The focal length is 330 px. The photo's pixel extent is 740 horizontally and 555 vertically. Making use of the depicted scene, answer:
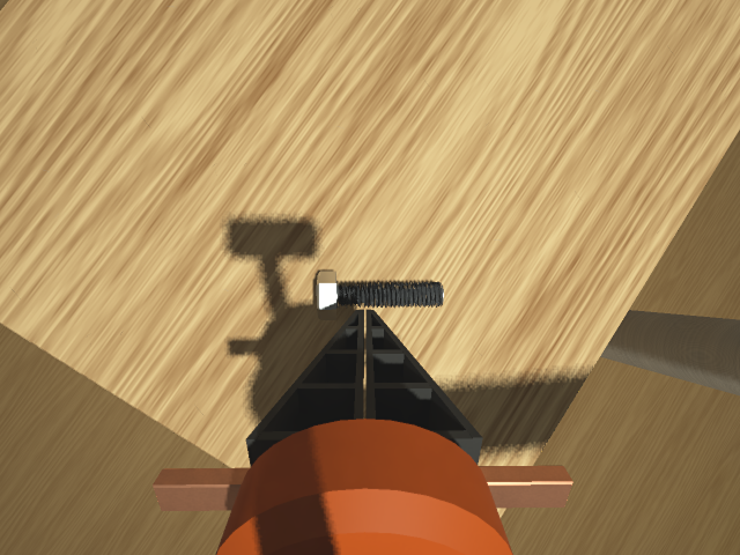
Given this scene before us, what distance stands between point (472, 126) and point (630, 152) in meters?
0.140

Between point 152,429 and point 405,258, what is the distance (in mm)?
1270

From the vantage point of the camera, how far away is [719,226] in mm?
1330

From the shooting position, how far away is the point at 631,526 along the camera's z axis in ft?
4.172

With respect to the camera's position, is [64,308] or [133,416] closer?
[64,308]

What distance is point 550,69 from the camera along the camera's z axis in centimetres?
28.0

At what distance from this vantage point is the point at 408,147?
26.8 centimetres

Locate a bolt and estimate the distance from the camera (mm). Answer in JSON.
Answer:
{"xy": [374, 295], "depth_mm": 240}

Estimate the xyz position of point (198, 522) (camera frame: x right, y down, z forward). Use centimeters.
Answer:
(-58.4, 83.2, 113.7)

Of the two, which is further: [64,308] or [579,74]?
[579,74]

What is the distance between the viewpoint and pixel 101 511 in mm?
1111

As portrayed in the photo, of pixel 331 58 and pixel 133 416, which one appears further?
pixel 133 416

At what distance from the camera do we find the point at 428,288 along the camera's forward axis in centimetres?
24.3

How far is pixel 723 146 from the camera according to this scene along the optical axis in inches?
11.52

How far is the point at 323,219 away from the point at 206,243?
0.295ft

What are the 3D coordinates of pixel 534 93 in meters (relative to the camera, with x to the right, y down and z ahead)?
(0.137, -0.154, 0.278)

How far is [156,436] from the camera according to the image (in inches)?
44.51

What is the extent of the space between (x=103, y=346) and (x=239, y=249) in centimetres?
12.1
